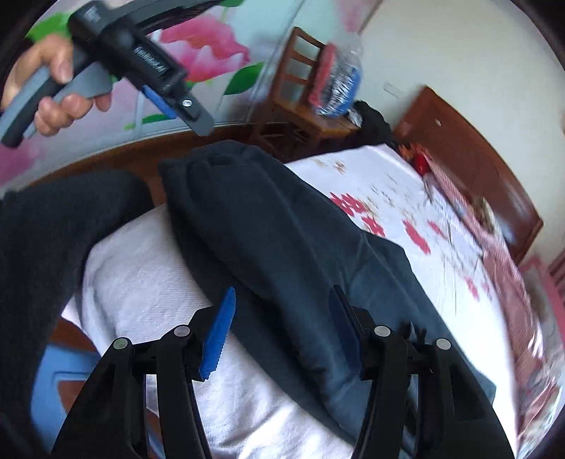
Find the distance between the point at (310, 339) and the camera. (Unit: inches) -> Around 5.4 in.
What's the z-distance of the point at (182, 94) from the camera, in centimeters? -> Around 11.3 cm.
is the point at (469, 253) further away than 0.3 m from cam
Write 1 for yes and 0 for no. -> 1
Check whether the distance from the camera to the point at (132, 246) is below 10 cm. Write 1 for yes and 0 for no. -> 0
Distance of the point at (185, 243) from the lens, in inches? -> Around 7.3 in.
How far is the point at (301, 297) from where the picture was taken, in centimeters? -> Around 15.5 cm.
